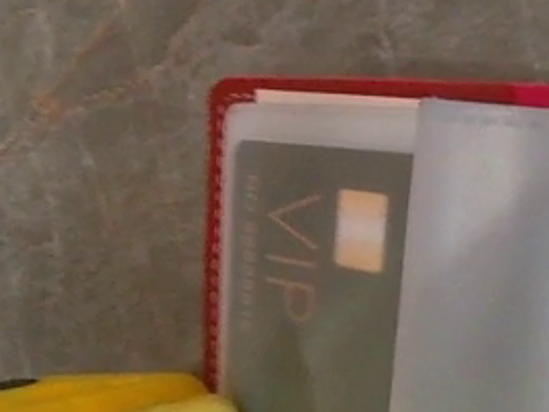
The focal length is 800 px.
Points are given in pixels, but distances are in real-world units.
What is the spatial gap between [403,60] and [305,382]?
51 millimetres

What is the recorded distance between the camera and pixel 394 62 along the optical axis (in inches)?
4.81

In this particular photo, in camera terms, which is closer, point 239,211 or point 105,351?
point 239,211

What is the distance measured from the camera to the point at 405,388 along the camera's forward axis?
0.104m

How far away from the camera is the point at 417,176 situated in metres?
0.103

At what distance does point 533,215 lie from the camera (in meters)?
0.091

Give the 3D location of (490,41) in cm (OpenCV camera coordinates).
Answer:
(3.0, -2.3, 11.0)

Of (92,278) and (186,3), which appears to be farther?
(92,278)

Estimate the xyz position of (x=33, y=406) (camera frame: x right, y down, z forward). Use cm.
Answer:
(-4.0, 3.4, 14.0)

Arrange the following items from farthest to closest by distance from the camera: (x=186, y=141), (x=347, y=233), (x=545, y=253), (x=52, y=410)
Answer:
(x=186, y=141), (x=52, y=410), (x=347, y=233), (x=545, y=253)

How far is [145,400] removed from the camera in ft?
0.457

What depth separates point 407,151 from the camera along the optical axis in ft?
0.343

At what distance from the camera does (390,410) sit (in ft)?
0.349

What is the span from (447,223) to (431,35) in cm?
3.2

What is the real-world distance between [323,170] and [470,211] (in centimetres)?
2.6

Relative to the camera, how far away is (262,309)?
0.128 meters

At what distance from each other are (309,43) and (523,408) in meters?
0.072

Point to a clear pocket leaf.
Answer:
[543,337]
